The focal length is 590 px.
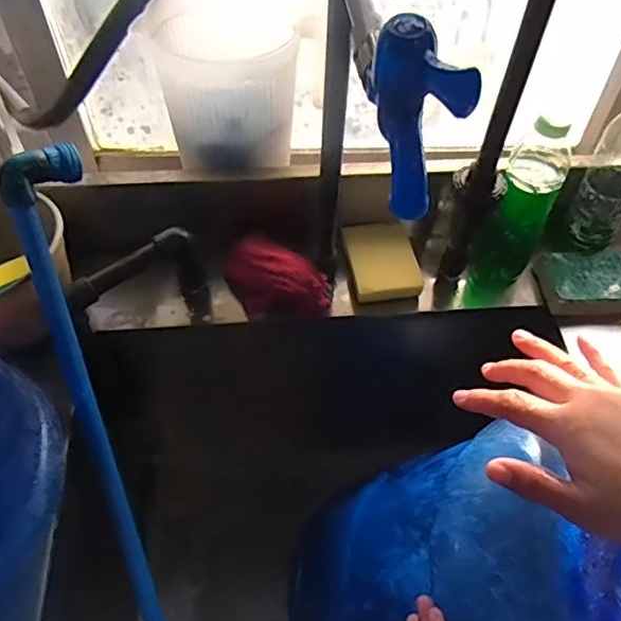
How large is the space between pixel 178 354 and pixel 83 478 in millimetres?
267

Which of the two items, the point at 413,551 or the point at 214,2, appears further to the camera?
the point at 214,2

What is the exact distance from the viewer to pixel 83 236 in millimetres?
718

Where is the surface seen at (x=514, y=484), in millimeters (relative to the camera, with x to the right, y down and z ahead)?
(118, 101, 334)

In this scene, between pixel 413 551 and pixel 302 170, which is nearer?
pixel 413 551

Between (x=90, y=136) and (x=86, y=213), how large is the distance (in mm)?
114

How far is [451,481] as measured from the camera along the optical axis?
0.41 metres

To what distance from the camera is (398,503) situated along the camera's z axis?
1.535 feet

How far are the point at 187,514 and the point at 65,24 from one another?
2.062 ft

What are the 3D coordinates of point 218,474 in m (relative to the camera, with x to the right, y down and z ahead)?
(-0.135, 0.242, 0.872)

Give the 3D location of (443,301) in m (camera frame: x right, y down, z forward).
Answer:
(0.168, -0.011, 0.741)

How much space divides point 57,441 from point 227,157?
0.33m

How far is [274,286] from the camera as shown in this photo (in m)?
0.64

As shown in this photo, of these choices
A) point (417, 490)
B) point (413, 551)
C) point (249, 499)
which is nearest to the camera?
point (413, 551)

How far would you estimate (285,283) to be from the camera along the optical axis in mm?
638

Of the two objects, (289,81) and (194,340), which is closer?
(289,81)

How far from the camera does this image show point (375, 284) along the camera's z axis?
0.66 m

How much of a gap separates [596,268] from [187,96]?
48.4 cm

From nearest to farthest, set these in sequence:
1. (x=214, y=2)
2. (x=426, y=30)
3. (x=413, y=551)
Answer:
(x=426, y=30)
(x=413, y=551)
(x=214, y=2)

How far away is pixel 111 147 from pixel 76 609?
0.54 m

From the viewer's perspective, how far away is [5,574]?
0.45 metres

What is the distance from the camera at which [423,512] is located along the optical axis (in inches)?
16.57

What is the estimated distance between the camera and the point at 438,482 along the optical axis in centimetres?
42.8
